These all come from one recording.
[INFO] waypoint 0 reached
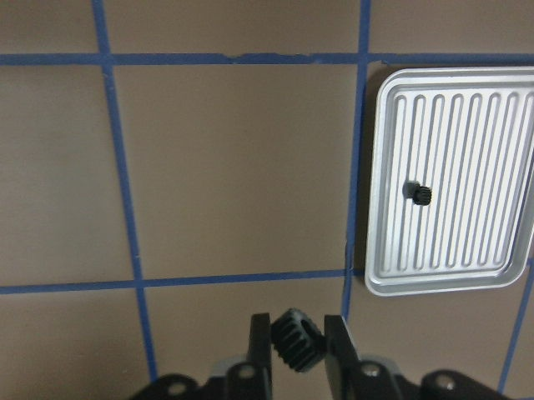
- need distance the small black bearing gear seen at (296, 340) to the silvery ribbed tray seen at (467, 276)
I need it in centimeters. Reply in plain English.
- Straight line: 40.8 cm.
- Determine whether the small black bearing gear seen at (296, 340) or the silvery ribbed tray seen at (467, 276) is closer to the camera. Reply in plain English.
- The small black bearing gear is closest.
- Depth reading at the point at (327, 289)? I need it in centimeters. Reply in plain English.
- I'd say 46.6 cm.
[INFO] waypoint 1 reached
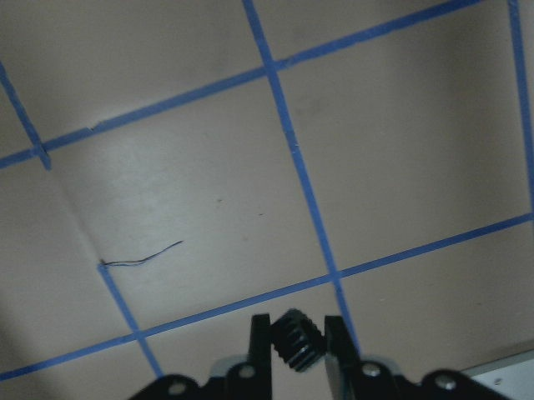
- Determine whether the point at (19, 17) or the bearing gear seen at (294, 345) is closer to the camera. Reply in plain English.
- It's the bearing gear seen at (294, 345).
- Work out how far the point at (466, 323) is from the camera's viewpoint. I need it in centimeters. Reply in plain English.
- About 48.3 cm.
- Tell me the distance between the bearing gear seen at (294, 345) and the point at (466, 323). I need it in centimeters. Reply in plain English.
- Approximately 42.4 cm.
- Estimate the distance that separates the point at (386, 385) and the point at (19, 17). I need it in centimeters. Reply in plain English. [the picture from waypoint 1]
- They're about 42.1 cm apart.
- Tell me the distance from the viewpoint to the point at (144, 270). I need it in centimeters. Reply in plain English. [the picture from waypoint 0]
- It's roughly 43.5 cm from the lens.
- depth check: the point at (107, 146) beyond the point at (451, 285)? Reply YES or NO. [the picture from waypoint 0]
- NO
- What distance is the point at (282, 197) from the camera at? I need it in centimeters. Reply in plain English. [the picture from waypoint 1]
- Somewhere near 42.0 cm.
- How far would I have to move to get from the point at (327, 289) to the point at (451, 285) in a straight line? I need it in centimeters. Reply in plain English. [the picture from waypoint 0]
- Roughly 15.2 cm.
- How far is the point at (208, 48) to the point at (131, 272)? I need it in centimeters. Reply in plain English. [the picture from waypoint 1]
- Straight line: 25.8 cm.
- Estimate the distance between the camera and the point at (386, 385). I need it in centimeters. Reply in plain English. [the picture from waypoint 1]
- Approximately 10.6 cm.
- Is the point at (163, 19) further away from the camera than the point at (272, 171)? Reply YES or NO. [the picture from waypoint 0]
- NO
